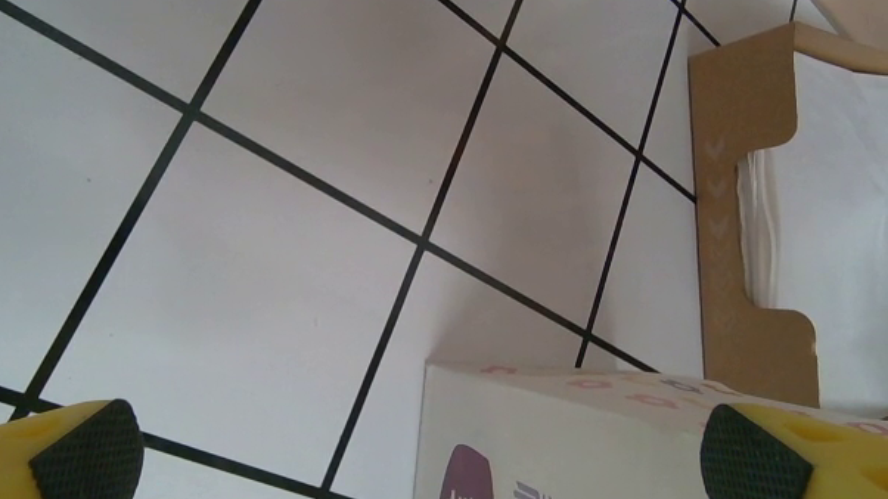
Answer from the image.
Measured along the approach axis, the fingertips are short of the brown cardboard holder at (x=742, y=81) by 23 centimetres.
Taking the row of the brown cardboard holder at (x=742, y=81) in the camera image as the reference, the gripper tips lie below it.
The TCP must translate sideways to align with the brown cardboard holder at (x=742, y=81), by 17 centimetres right.
